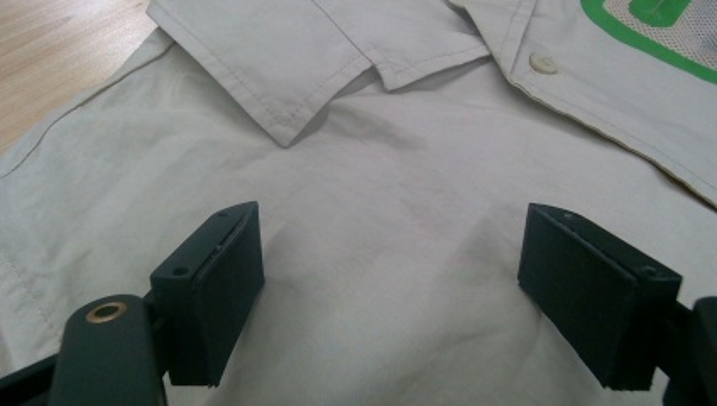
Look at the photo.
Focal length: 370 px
Q: What's the depth of the spot at pixel (178, 139) in this frame?
A: 12.0 cm
Q: what is distance between the spot at pixel (410, 244) and the spot at pixel (438, 278)
A: 1.2 cm
Q: Looking at this photo, what's the depth of the spot at pixel (638, 93)?
A: 12.8 cm
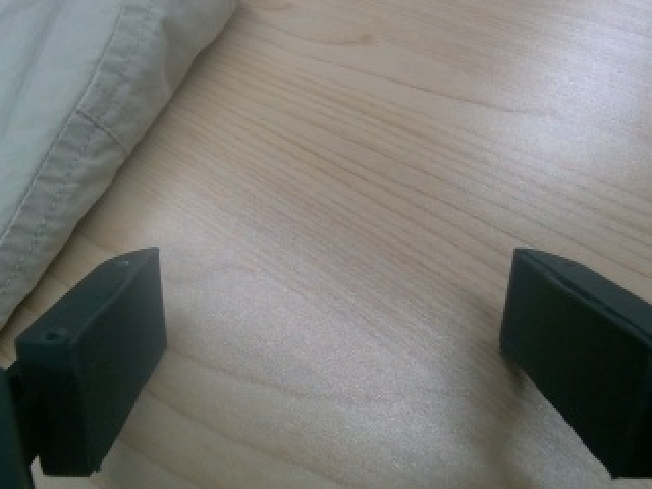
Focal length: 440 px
Q: What's the depth of the spot at pixel (243, 180) in this frame?
A: 12.3 cm
Q: what is distance between the spot at pixel (337, 92) and the spot at pixel (327, 278)
A: 6.5 cm
Q: Looking at this photo, what's the depth of the spot at pixel (559, 284)?
A: 7.7 cm
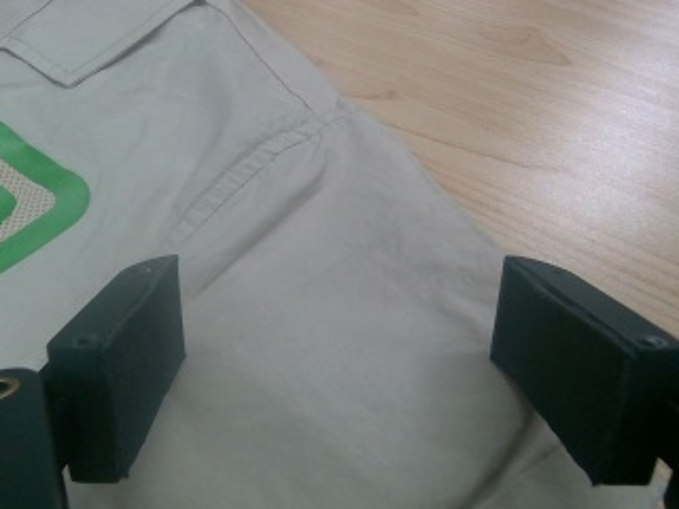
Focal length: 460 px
Q: What's the depth of the spot at pixel (440, 433) in this frame?
A: 10.6 cm
Q: what is distance between the spot at pixel (431, 37) and the spot at pixel (665, 289)
A: 13.2 cm
Q: Looking at this photo, what's the depth of the spot at pixel (665, 289)?
A: 13.5 cm
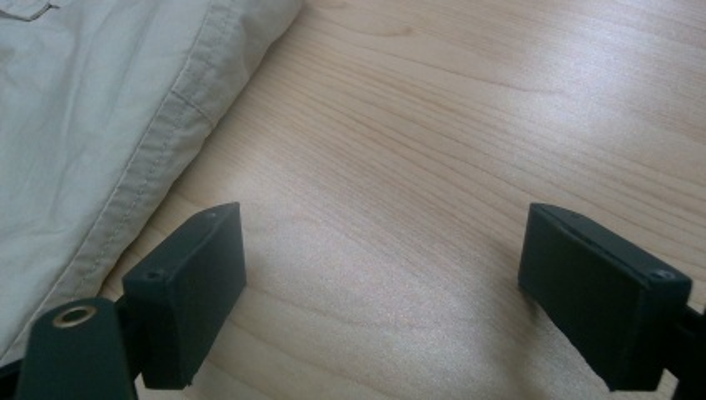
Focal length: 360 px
Q: What's the depth of the spot at pixel (503, 129) in this frame?
A: 12.8 cm
Q: what is distance between the spot at pixel (553, 37) and the spot at pixel (681, 97)
A: 5.2 cm
Q: Looking at this photo, what's the depth of the spot at pixel (44, 184)?
A: 9.5 cm
